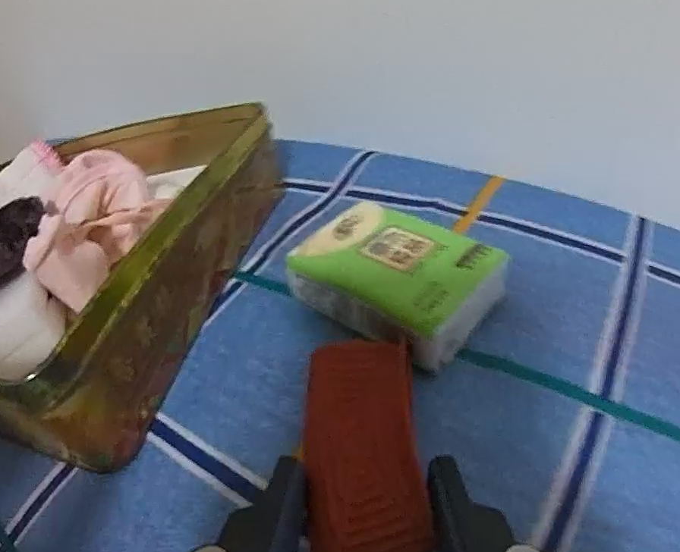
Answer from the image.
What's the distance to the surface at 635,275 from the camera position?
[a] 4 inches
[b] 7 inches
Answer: b
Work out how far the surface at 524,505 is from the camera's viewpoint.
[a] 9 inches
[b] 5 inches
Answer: b
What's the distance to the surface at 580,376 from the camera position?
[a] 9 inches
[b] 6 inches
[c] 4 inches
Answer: b
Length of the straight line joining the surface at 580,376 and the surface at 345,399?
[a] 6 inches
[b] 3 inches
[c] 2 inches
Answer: b
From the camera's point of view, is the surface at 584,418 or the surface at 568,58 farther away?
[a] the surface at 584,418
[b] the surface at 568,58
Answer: b
